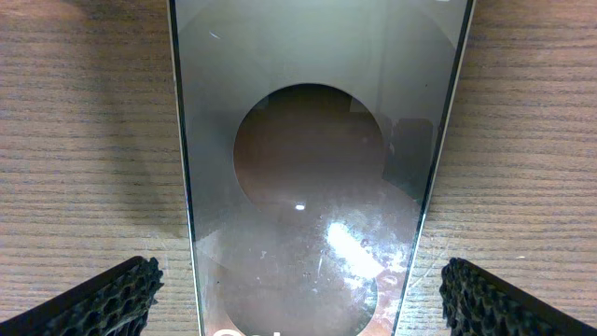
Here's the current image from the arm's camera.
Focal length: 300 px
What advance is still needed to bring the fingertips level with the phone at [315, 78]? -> Approx. 0.6 inches.
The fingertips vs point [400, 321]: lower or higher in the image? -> Higher.
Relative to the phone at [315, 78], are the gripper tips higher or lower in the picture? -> Lower.
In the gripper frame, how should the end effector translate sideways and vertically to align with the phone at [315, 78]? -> Right by 0.2 inches; up by 2.3 inches.
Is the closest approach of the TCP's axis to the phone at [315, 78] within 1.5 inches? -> No.
